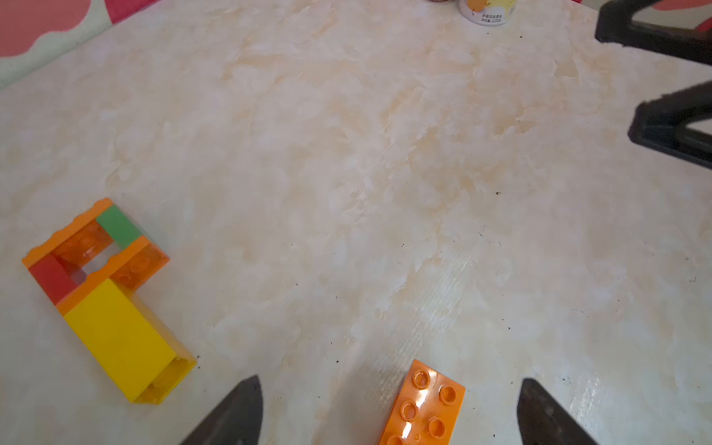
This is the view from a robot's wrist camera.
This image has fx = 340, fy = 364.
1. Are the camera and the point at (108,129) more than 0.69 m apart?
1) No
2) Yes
1)
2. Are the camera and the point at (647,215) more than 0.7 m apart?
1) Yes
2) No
2)
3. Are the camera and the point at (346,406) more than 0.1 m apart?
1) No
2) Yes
2)
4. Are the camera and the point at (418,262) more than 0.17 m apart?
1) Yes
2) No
1)
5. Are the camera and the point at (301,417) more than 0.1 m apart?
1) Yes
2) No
1)
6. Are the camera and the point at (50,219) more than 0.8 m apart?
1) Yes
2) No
2)
